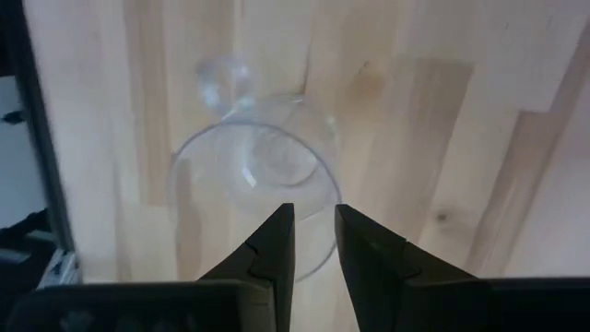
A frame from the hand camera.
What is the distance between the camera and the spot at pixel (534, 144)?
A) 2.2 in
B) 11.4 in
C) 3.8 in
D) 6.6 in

D

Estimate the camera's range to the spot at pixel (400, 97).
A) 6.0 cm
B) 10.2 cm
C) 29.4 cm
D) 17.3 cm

D

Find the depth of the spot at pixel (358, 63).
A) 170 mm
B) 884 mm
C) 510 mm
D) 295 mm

A

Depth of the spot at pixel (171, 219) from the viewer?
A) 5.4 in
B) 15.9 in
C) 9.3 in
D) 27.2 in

C

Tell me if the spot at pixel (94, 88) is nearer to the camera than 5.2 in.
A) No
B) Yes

A

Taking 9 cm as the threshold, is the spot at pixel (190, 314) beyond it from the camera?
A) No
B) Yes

A

